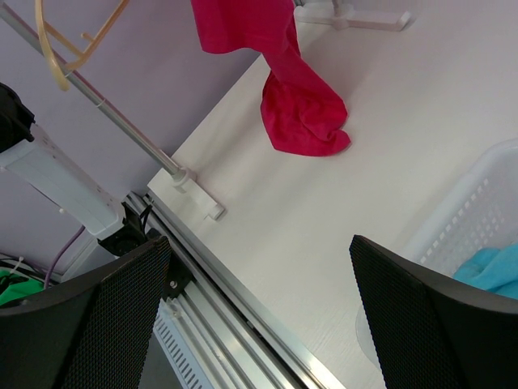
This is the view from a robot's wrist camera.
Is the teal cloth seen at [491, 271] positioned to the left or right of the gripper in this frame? right
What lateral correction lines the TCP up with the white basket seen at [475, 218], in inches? right: 8.9 in
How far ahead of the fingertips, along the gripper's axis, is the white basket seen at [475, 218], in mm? 113 mm
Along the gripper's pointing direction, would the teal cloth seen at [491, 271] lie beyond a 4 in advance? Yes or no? no
